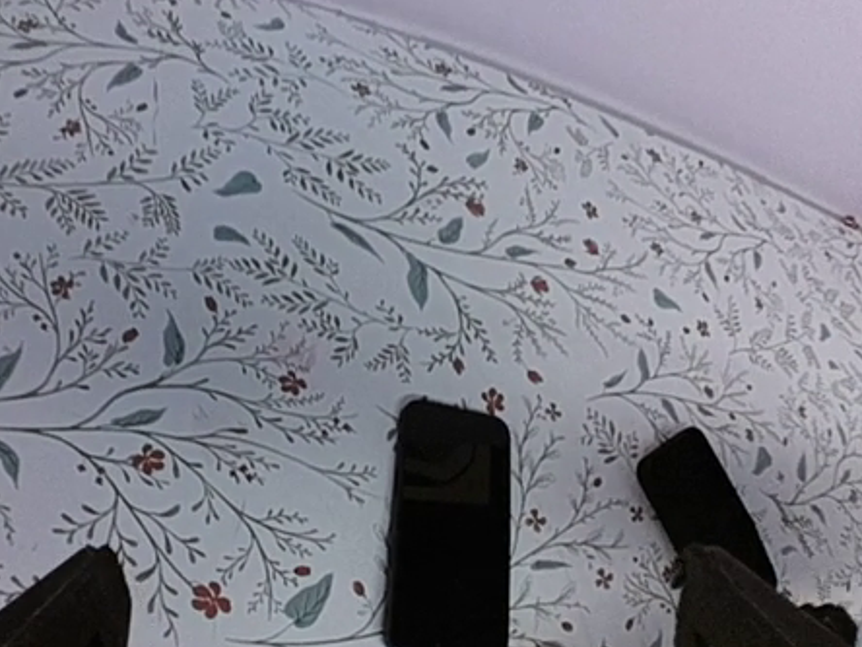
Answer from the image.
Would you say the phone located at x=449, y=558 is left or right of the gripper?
For the phone located at x=449, y=558, it's right.
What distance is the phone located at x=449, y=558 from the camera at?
The depth is 0.330 m.
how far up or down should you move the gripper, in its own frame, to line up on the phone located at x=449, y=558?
The gripper should go 0.199 m down.
